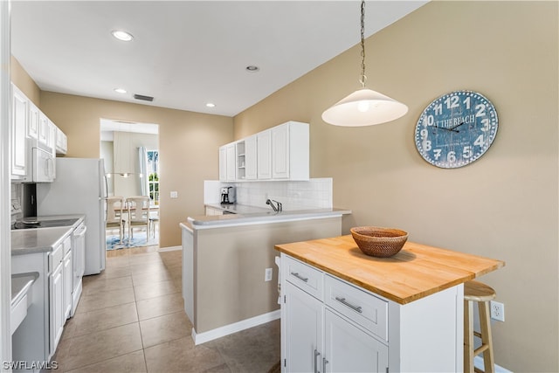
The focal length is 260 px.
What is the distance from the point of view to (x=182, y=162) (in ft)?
16.7

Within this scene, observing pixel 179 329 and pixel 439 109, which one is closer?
pixel 439 109

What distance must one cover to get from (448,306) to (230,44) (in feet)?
9.13

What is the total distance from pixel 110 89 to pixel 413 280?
4.56 meters

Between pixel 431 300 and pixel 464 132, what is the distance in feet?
4.35

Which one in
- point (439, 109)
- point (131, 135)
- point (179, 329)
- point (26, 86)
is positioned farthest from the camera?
point (131, 135)

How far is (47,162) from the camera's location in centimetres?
296

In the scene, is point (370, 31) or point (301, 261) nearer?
point (301, 261)

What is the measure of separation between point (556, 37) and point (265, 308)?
2.82 m

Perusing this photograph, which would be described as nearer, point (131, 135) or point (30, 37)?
point (30, 37)

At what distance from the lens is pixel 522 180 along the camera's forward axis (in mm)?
1591

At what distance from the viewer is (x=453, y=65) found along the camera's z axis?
1926 millimetres

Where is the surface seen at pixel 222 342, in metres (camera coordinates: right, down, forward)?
(-0.48, 1.30, 2.17)

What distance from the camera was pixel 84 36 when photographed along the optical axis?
249 cm

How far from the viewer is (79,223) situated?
9.73ft

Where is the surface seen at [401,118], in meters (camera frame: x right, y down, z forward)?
(1.06, -0.59, 2.27)

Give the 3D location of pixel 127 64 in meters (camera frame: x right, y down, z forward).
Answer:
(-1.80, -1.44, 3.08)

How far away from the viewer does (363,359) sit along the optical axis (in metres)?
1.09

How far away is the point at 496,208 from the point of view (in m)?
1.71

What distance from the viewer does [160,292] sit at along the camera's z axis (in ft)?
10.3

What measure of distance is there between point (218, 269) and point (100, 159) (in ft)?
8.80

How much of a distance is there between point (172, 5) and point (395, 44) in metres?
1.92

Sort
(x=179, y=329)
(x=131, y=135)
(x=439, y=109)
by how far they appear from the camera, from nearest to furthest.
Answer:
(x=439, y=109), (x=179, y=329), (x=131, y=135)
